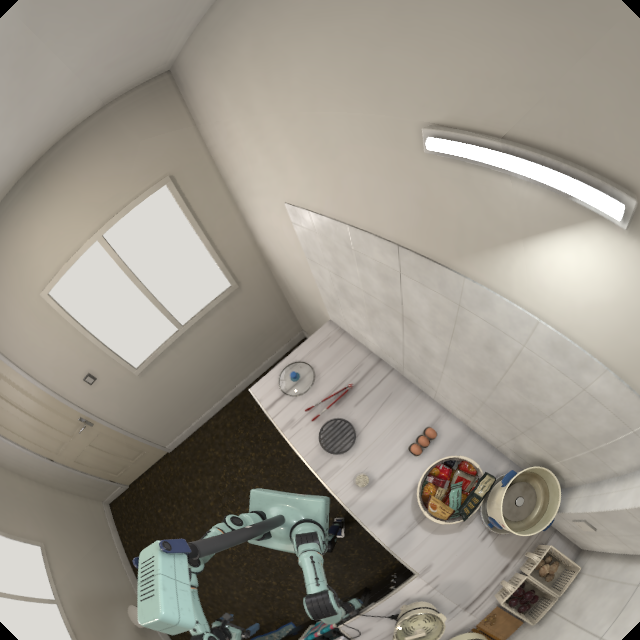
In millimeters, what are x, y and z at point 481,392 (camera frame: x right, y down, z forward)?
(555, 249, 771)

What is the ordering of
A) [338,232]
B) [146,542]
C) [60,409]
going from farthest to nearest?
[146,542] → [60,409] → [338,232]

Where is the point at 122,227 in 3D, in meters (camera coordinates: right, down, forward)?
(-1.109, -0.519, 1.136)

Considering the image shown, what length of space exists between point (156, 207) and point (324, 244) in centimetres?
103.5

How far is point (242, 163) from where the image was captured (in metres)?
1.043

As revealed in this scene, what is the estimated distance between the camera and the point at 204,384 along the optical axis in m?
2.134

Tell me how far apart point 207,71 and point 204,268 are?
3.989 ft

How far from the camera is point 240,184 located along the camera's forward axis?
1.247 metres

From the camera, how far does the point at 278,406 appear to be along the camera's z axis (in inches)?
53.19

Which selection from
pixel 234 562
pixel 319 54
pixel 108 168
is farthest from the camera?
pixel 234 562

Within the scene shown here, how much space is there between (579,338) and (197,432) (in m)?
2.836

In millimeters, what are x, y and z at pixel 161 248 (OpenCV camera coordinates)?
(-957, -432, 1363)

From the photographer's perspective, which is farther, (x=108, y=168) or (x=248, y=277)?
(x=248, y=277)

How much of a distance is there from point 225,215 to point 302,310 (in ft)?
3.054

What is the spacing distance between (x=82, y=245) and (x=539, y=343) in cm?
193.8

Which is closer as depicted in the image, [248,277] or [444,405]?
[444,405]

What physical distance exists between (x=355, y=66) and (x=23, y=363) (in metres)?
2.254

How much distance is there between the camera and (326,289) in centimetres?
132.1

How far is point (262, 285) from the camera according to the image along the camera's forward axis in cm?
202.9

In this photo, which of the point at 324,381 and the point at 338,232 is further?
the point at 324,381

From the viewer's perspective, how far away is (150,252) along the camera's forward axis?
1.327 m

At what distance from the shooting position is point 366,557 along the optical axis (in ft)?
4.339

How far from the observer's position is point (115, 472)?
6.043 ft
